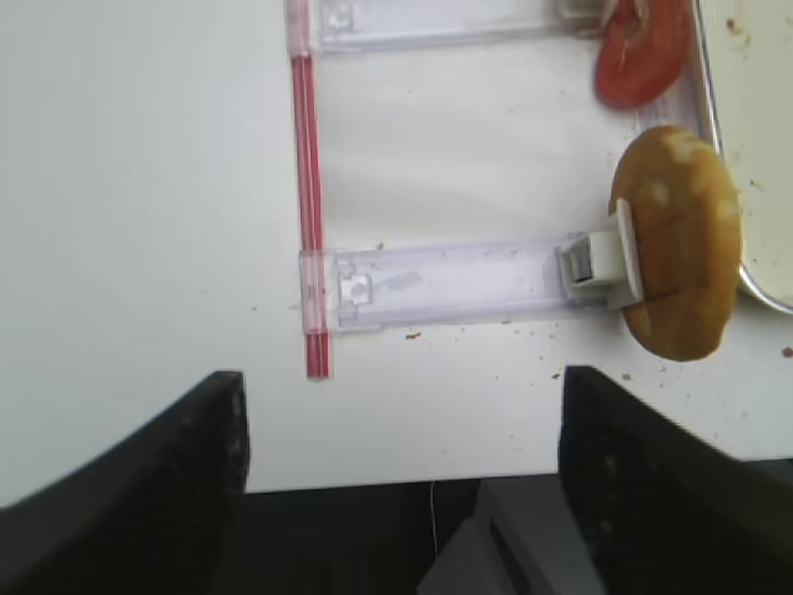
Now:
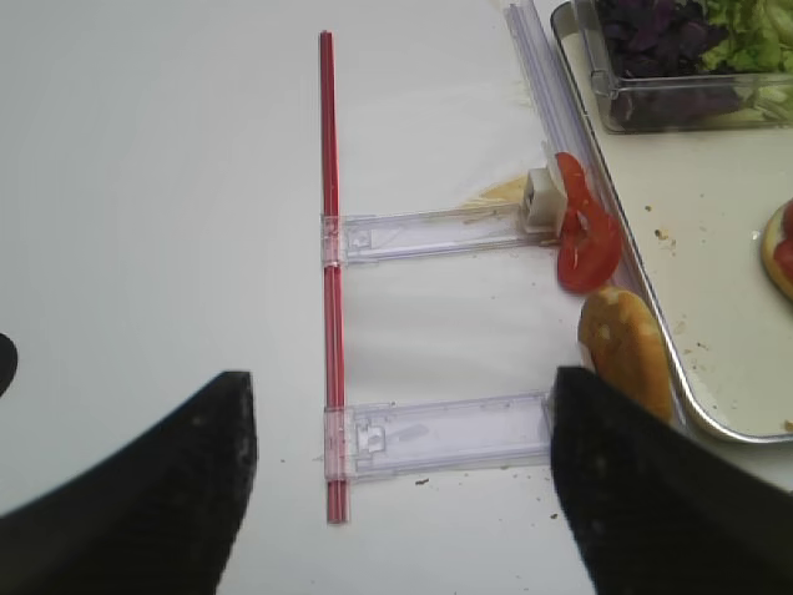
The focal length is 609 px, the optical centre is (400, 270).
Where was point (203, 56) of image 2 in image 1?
out of view
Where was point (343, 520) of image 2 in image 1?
[325, 376]
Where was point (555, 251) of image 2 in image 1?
[595, 46]
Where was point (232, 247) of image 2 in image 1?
[165, 22]
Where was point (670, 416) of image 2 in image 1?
[728, 317]
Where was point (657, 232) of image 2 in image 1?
[730, 23]
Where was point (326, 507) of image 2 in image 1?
[305, 361]
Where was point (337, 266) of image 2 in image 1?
[308, 56]
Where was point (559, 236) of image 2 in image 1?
[605, 25]
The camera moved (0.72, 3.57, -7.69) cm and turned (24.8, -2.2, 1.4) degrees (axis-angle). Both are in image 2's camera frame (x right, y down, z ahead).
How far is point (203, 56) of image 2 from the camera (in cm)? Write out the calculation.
Same point in image 1: out of view, so can't triangulate
Depth ≈ 52.7 cm
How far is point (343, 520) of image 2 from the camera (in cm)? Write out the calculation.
Same point in image 1: (325, 376)
Lens distortion: small
Corrected for the turn = (325, 376) rotated by (-24.8, 2.2, -1.4) degrees = (343, 692)
Shift in y = 692 − 520 = 172 px
Pixels from centre = 692 − 270 = 422 px
Depth = (focal length × move down − pixels from centre × move ahead) / shift = (609 × 3.57 − 422 × (-7.69)) / 172 = (2174.13 − (-3245.18)) / 172 = 5419.31 / 172 = 31.5 cm
